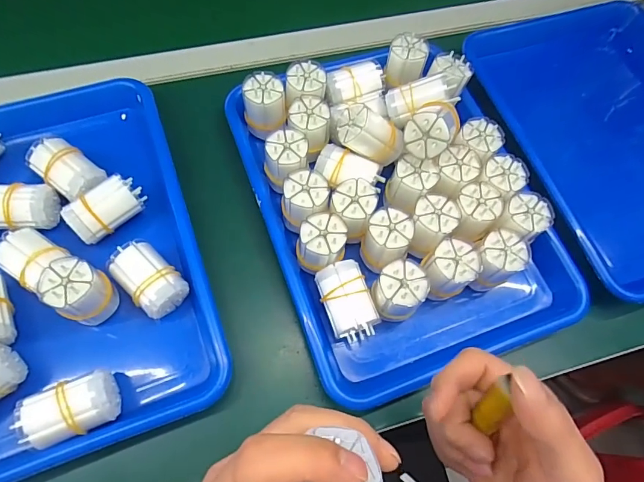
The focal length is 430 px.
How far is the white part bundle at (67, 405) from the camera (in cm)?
31.1
